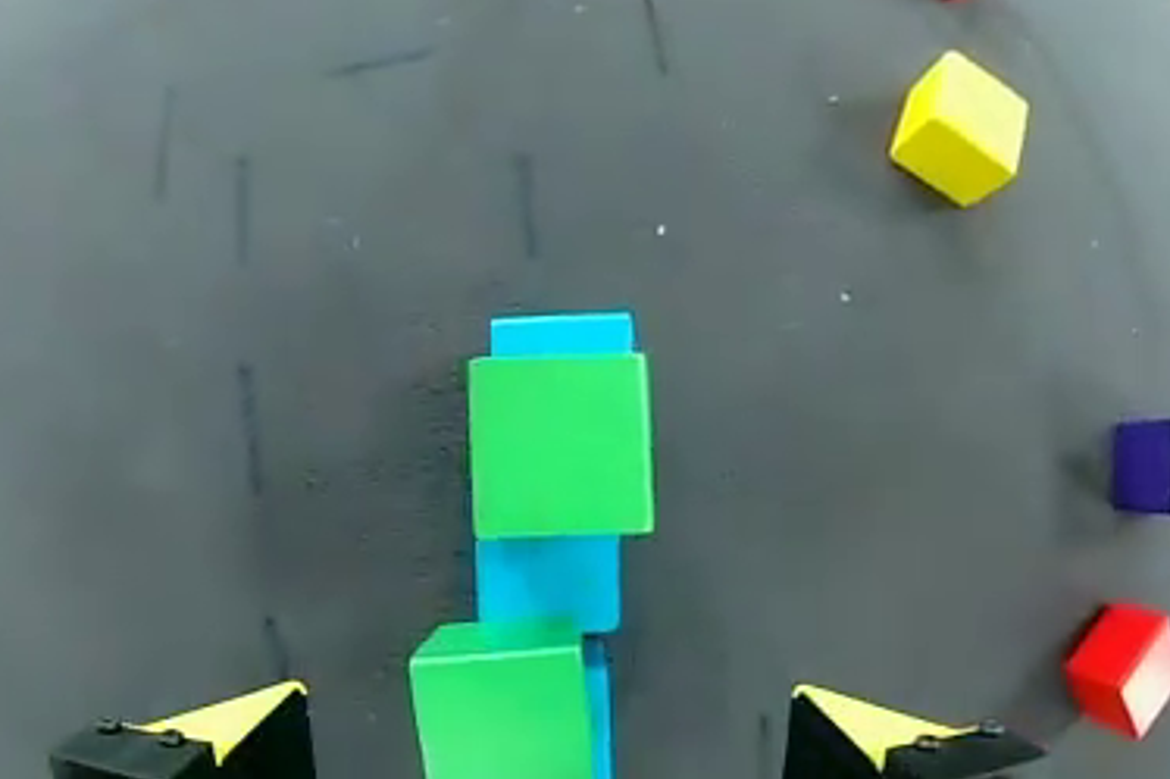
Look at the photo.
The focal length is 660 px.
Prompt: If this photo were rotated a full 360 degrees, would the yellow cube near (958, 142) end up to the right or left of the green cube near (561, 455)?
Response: right

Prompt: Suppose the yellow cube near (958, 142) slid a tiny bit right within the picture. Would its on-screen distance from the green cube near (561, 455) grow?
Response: yes

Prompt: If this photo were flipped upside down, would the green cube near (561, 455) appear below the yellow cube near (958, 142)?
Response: no

